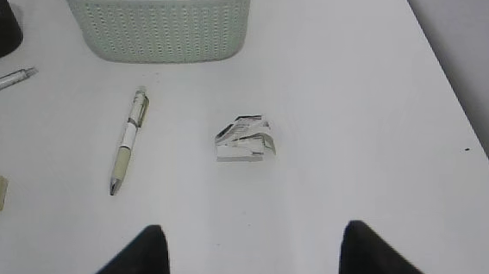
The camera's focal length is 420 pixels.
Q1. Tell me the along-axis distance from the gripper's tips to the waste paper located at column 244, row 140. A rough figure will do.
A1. About 0.30 m.

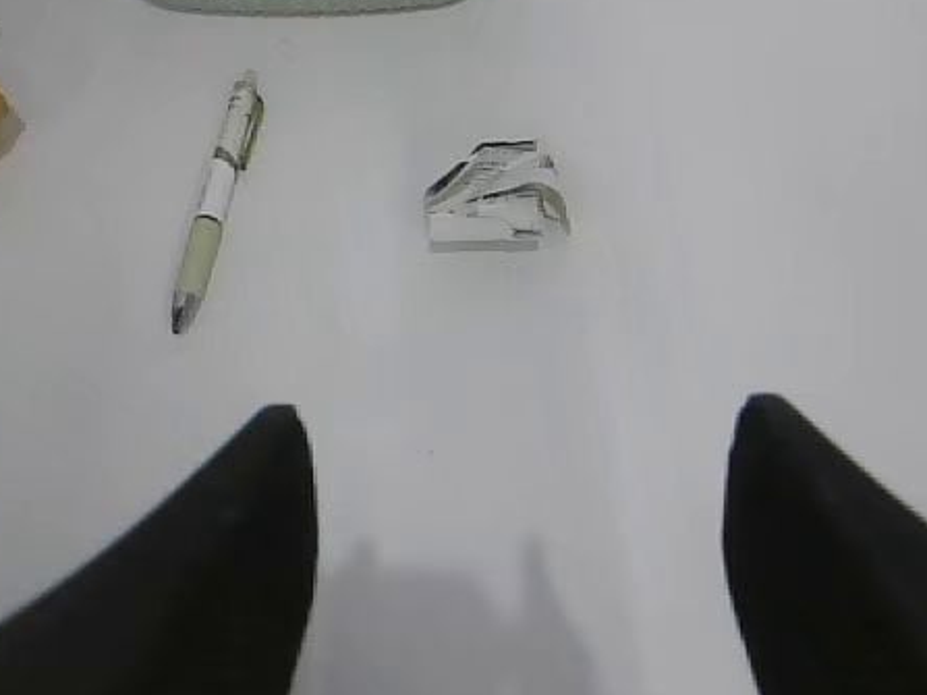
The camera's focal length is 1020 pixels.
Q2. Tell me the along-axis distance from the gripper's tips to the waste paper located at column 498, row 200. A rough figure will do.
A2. About 0.30 m.

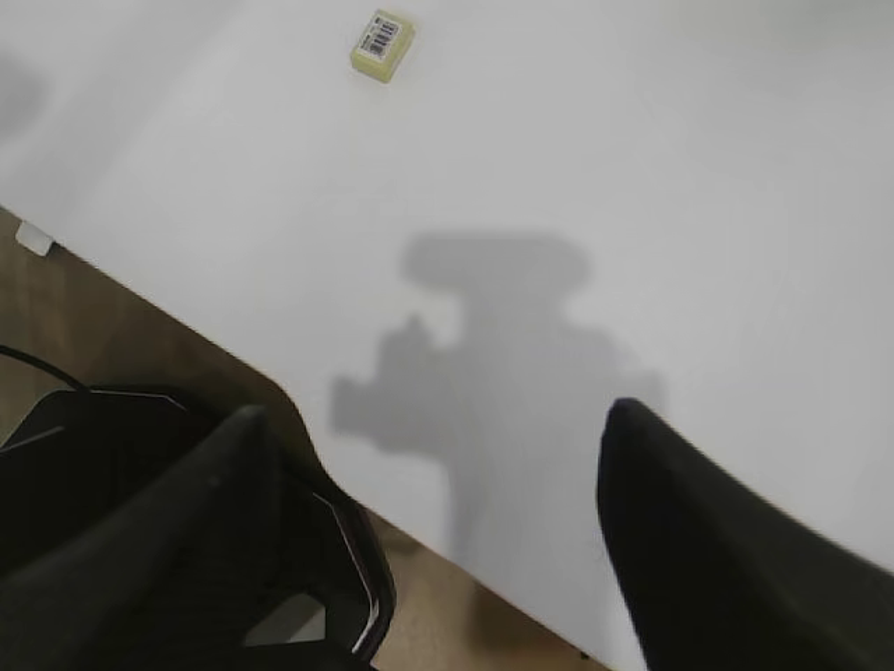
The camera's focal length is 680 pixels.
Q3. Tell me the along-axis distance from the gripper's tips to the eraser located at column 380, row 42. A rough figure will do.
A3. About 0.28 m.

